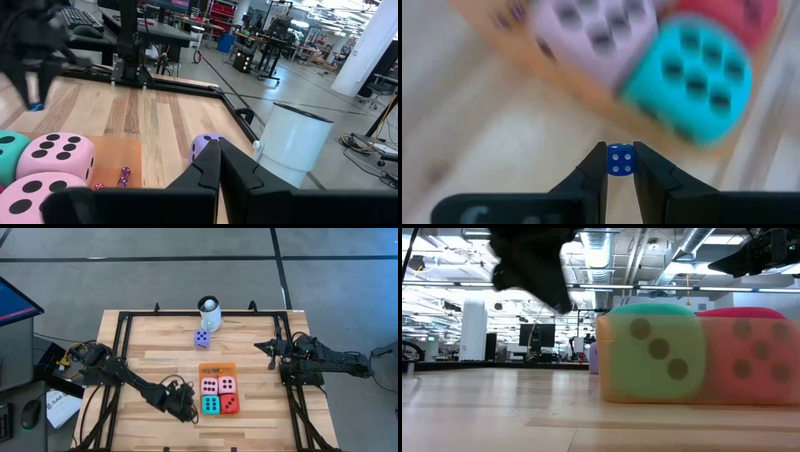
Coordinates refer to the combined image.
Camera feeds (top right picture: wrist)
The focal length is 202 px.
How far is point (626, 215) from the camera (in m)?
0.183
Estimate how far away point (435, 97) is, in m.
0.185
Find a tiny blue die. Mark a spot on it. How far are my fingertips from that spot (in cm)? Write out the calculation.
Where the fingertips would meet: pixel (620, 149), depth ≈ 11.0 cm
Tiny blue die: pixel (620, 159), depth ≈ 10.2 cm
Forward = object depth - fingertip depth = 10.2 - 11.0 = -0.8 cm
Right of the fingertips ≈ -0.1 cm
Down from the fingertips ≈ 0.4 cm
Straight-line distance = √(forward² + right² + down²) = √((-0.8)² + (-0.1)² + 0.4²) = 0.9 cm
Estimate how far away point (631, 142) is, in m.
0.200
